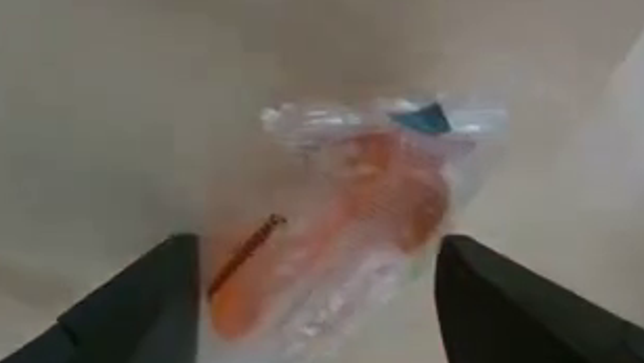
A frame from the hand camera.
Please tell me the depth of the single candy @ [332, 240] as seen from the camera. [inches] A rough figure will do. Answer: The camera is 5 in from the single candy @ [332, 240].
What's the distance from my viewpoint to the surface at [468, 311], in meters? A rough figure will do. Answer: It's about 0.10 m away.
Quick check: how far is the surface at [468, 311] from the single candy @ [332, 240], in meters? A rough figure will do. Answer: 0.03 m
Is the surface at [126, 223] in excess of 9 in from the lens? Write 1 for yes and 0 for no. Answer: 0
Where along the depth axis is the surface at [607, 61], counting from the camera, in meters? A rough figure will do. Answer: Somewhere near 0.12 m.
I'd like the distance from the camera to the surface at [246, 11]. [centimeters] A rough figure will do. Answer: Looks like 10 cm.
